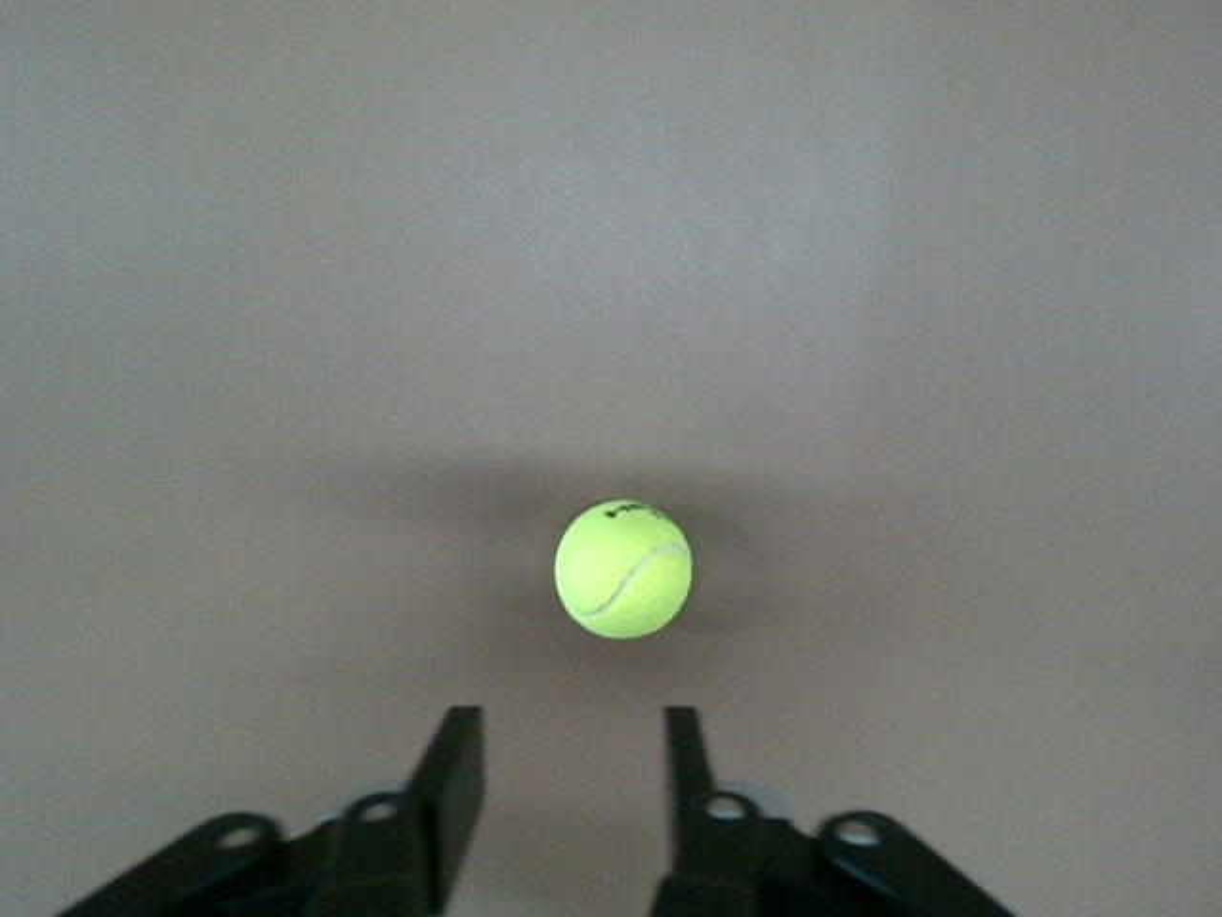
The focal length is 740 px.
Tell me the width of the tennis ball at <621, 554> in the real world. (Unit: centimetres) Leave out the unit.
6.4

